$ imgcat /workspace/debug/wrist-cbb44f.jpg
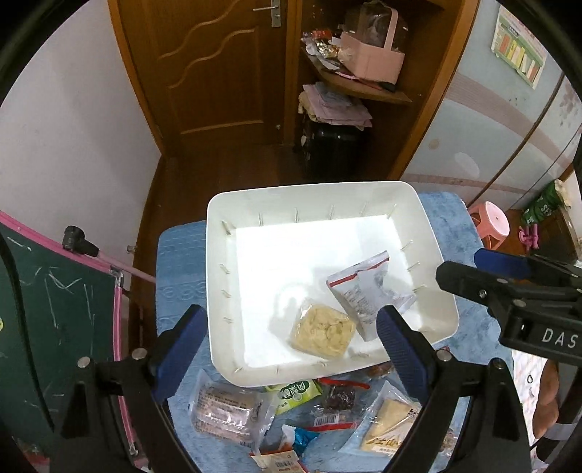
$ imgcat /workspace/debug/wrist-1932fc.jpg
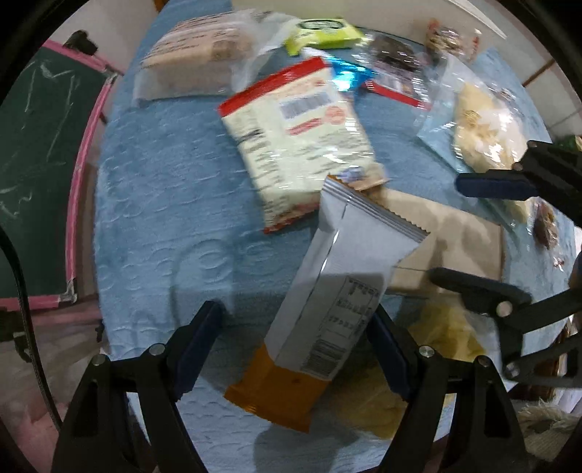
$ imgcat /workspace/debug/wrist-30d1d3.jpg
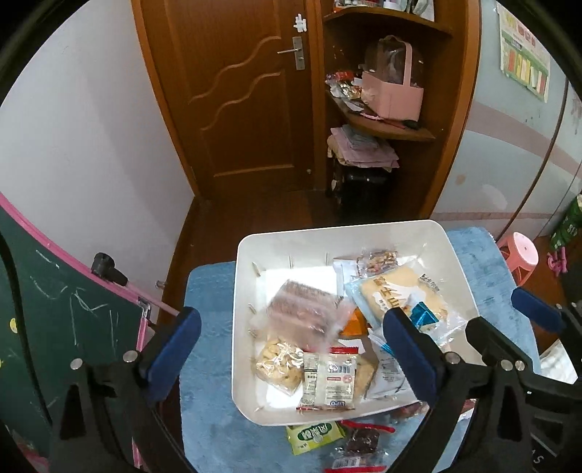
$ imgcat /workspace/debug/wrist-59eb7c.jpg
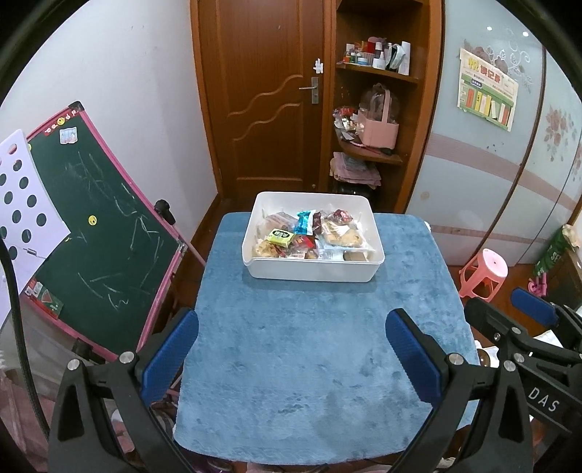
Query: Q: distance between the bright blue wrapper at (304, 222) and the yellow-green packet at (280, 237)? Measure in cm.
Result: 8.1 cm
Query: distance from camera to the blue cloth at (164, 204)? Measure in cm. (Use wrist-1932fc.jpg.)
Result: 11.9 cm
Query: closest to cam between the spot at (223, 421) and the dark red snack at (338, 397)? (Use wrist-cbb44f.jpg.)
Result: the spot at (223, 421)
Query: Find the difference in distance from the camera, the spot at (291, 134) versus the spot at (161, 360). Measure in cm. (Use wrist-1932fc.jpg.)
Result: 3.9 cm
